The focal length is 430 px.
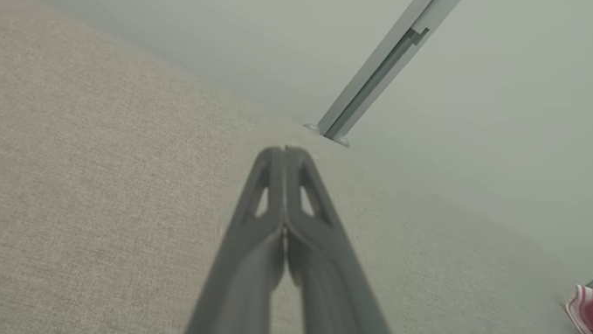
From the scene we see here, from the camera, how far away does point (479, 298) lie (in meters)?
0.42

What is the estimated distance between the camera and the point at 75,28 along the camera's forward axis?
379 mm

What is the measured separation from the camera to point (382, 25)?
72.4cm

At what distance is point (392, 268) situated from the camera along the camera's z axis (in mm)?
371

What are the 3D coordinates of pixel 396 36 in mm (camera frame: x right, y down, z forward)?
(180, -234, 743)

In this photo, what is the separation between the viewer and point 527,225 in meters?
1.08

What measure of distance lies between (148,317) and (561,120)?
94.1 cm

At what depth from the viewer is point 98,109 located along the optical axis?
1.016 feet

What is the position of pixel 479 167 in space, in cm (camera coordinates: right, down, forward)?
(40.8, -0.1, 95.4)

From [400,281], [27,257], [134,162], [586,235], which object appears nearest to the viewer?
[27,257]

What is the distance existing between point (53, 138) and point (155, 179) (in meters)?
0.07

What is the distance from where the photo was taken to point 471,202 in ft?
3.35

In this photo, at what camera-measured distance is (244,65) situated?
0.74m

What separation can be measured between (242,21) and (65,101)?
446mm

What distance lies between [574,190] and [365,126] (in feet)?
1.85

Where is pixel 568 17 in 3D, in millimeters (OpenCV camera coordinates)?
(498, -274, 751)

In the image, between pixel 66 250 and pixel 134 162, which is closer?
pixel 66 250

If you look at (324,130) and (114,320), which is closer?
(114,320)

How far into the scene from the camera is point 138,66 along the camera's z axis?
0.40 m

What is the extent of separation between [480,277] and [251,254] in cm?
43.7

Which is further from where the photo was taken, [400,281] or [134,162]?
[400,281]

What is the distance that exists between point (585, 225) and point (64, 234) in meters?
1.24

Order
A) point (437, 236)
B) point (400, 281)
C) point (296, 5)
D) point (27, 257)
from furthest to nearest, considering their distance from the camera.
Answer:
point (296, 5) > point (437, 236) > point (400, 281) > point (27, 257)
